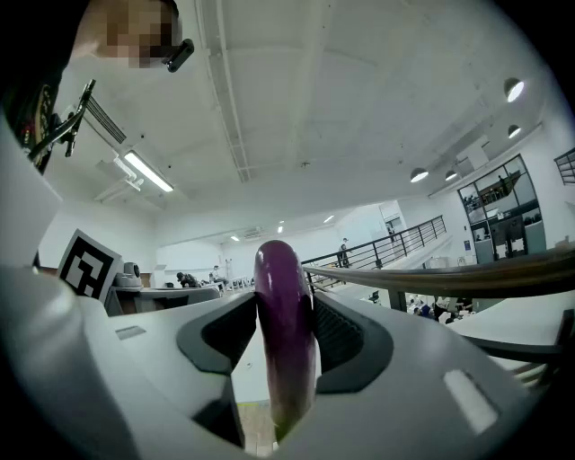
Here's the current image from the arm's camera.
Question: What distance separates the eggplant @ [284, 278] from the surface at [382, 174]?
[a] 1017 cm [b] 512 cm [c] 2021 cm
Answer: b

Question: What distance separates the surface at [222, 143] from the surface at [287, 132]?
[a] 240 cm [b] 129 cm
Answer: b

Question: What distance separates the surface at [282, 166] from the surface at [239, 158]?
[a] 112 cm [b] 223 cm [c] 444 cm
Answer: a

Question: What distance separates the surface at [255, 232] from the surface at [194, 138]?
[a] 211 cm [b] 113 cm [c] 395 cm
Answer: c

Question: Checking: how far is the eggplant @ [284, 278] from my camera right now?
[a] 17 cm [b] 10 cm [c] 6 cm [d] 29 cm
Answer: b

